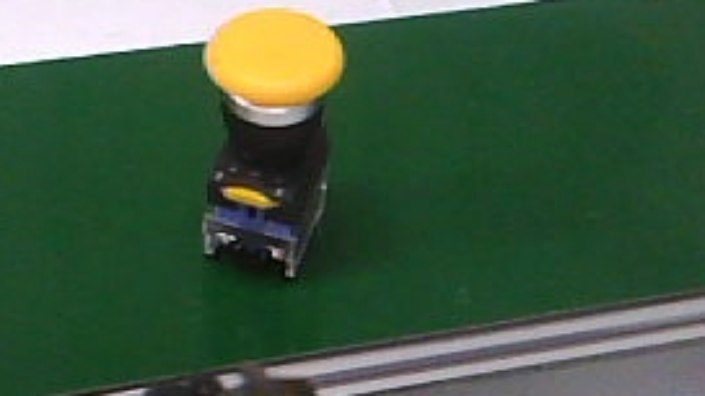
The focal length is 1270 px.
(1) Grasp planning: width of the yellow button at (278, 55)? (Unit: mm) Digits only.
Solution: 37
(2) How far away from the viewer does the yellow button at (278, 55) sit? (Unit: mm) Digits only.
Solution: 341
